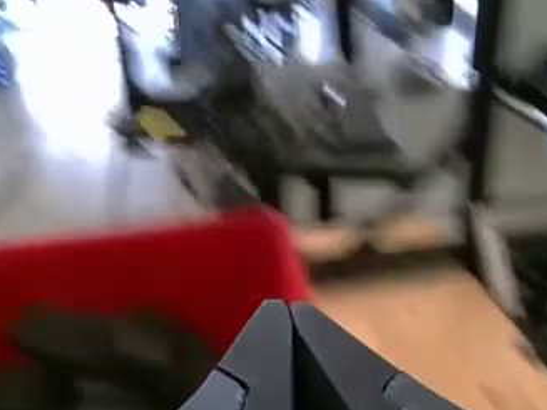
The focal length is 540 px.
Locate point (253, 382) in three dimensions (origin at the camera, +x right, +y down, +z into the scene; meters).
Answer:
(-0.003, 0.023, 0.070)

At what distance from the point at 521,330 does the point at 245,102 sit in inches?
19.66

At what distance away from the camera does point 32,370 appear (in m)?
0.68

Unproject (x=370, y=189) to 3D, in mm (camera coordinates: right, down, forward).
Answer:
(215, -33, 1239)

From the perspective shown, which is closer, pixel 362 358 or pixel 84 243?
pixel 362 358

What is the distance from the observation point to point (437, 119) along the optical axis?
4.697ft

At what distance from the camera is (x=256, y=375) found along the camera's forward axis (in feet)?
0.23

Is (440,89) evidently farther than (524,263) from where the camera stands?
Yes

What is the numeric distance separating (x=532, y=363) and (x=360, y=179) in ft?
1.83

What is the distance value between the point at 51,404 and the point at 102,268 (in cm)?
17.7

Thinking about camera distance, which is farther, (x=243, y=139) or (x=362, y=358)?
(x=243, y=139)

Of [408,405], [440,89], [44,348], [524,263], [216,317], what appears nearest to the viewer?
[408,405]

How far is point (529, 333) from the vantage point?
0.76 m

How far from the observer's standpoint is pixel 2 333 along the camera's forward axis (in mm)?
672

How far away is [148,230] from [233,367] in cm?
59.8

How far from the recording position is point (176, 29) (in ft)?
4.13

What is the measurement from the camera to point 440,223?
1.03 metres

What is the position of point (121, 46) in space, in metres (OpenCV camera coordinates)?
(-0.399, -0.414, 1.401)

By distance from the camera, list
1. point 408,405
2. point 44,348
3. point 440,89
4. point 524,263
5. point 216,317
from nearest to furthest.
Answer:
point 408,405 < point 44,348 < point 216,317 < point 524,263 < point 440,89

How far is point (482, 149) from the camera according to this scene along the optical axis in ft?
2.70

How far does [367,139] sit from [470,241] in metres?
0.40

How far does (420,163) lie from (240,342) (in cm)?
114.0

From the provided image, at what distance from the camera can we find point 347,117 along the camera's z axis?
136.6cm
